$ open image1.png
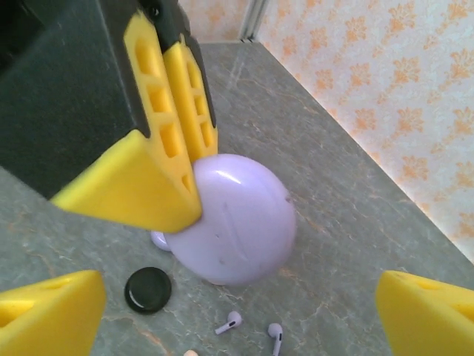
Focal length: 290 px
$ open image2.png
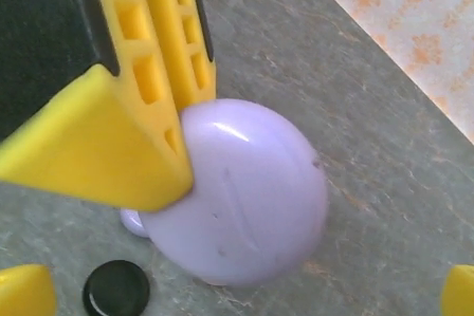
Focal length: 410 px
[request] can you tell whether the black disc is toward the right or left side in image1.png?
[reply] left
